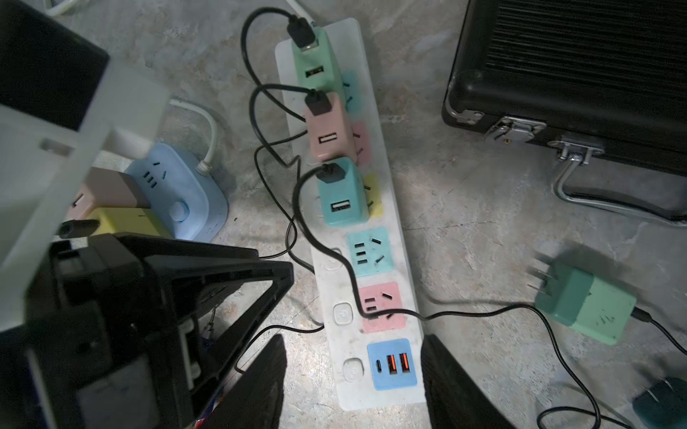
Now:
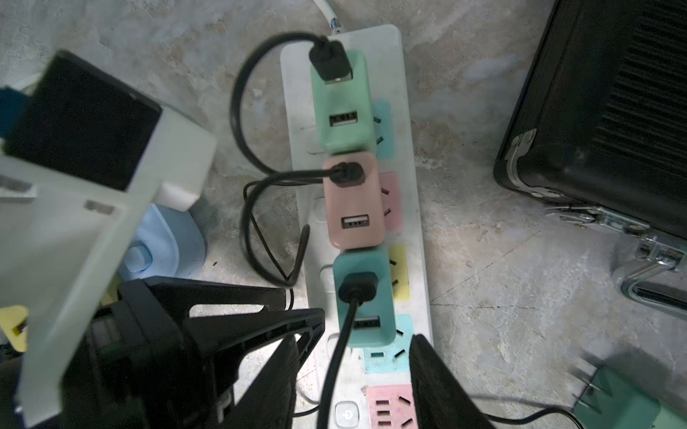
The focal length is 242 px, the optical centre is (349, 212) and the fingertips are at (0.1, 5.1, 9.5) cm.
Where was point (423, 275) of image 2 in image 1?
[392, 195]
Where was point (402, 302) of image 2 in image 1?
[377, 218]
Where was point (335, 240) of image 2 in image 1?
[315, 152]
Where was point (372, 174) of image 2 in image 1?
[336, 104]
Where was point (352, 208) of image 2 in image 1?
[325, 129]
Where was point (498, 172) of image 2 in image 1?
[443, 113]
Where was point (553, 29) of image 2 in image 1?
[469, 3]
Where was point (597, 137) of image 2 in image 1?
[489, 61]
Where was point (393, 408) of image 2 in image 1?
[379, 303]
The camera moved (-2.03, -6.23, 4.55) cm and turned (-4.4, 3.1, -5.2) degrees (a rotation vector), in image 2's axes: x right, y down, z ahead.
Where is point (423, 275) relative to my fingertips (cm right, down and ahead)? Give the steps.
Same point in image 1: (392, 195)
Lens distortion: small
With the camera's turn undone = (392, 195) rotated by (4.4, -3.1, 5.2) degrees = (381, 180)
Disparity in y = 180 - 275 = -95 px
Pixels from centre = 180 - 212 = -32 px
Depth = (focal length · move down - pixels from centre · move ahead) / disparity = (242 · (-6.23) - (-32) · 4.55) / (-95) = (-1507.66 - (-145.6)) / (-95) = -1362.06 / (-95) = 14.3 cm
Right of the camera ≈ 4.4 cm
Down from the camera ≈ 3.5 cm
Offset = (right, down, depth) - fingertips = (4.4, 3.5, 14.3) - (0.1, 5.1, 9.5) = (4.3, -1.6, 4.8) cm
If I closed now, would that point be between the fingertips? no
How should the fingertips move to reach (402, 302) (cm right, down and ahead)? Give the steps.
Same point in image 1: (377, 218)
Lens distortion: small
With the camera's turn undone = (377, 218) rotated by (4.4, -3.1, 5.2) degrees = (364, 201)
Disparity in y = 201 - 302 = -101 px
Pixels from centre = 201 - 212 = -11 px
Depth = (focal length · move down - pixels from centre · move ahead) / disparity = (242 · (-6.23) - (-11) · 4.55) / (-101) = (-1507.66 - (-50.05)) / (-101) = -1457.61 / (-101) = 14.4 cm
Right of the camera ≈ 3.2 cm
Down from the camera ≈ 5.1 cm
Offset = (right, down, depth) - fingertips = (3.2, 5.1, 14.4) - (0.1, 5.1, 9.5) = (3.1, 0.0, 4.9) cm
If I closed now, would that point be between the fingertips? no
